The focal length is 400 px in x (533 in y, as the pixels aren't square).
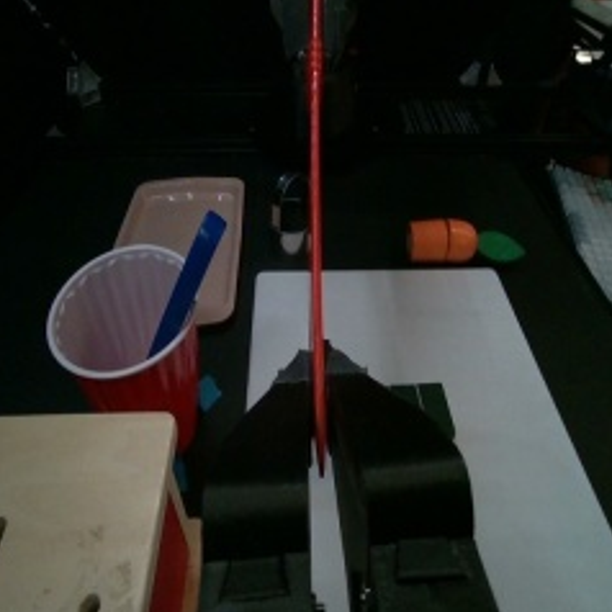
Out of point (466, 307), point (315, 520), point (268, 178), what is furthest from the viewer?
point (268, 178)

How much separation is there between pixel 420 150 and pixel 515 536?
47.6cm

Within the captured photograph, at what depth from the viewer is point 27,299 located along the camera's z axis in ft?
1.386

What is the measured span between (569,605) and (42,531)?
0.294 meters

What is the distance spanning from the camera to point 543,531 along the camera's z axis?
0.275m

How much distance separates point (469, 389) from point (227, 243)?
0.293 meters

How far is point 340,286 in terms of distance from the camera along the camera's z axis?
430mm

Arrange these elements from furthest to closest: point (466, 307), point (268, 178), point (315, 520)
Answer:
point (268, 178), point (466, 307), point (315, 520)

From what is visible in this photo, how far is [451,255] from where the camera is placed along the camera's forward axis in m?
0.444

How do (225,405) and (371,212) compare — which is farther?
(371,212)

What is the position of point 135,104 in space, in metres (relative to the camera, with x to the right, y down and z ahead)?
(-0.320, -0.283, 0.733)

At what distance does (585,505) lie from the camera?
28.6 cm

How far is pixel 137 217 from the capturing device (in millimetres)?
507

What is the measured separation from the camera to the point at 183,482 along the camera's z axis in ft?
0.964

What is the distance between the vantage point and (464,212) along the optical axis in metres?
0.527

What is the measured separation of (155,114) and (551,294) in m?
0.675

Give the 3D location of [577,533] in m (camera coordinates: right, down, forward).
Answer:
(0.188, 0.119, 0.274)

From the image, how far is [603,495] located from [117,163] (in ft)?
2.197

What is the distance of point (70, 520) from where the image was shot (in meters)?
0.159

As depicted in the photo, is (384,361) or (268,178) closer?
(384,361)

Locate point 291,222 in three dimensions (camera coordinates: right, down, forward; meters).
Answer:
(-0.016, -0.072, 0.457)

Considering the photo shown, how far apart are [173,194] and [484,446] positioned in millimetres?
442

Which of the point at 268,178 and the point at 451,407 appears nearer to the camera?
the point at 451,407
